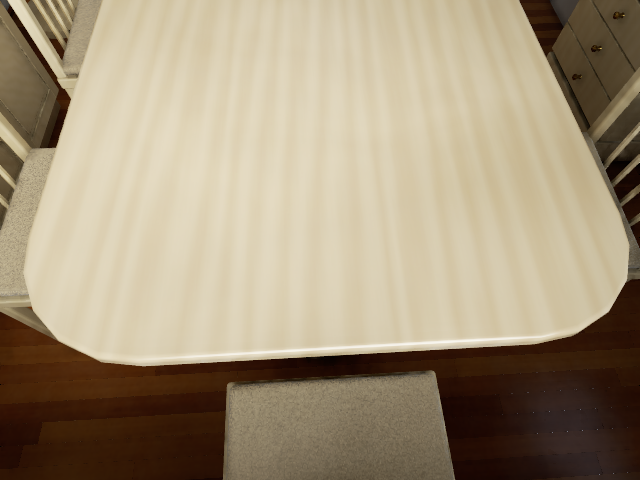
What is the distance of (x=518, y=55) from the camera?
2.889ft

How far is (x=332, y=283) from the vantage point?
2.053 ft

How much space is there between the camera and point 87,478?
1155mm

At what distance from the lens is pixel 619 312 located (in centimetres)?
141.6

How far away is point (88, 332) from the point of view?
0.583m

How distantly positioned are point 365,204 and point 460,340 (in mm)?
256

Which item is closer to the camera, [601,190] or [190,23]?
[601,190]

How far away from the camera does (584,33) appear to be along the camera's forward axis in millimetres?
1633

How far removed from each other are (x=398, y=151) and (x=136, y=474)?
3.646 feet

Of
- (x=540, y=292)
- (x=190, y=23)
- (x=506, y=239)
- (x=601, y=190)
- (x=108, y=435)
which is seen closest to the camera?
(x=540, y=292)

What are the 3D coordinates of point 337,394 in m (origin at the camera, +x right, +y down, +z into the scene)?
(0.035, 0.307, 0.836)

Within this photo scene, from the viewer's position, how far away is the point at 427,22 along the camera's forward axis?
0.927m

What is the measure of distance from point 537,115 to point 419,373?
563 mm

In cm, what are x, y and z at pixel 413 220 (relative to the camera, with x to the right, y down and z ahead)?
(15.1, -3.2, 68.1)

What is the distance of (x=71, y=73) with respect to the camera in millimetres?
1284

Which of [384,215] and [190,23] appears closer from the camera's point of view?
[384,215]

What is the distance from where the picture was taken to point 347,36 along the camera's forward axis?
899 millimetres

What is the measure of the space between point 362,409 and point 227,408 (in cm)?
27.1

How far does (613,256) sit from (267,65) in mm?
706

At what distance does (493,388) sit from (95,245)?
1.175 m

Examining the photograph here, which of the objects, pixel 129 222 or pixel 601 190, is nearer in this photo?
pixel 129 222

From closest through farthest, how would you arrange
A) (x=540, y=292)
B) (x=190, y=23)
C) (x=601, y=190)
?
(x=540, y=292)
(x=601, y=190)
(x=190, y=23)

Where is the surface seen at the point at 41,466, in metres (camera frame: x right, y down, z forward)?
(-0.773, 0.629, 1.169)
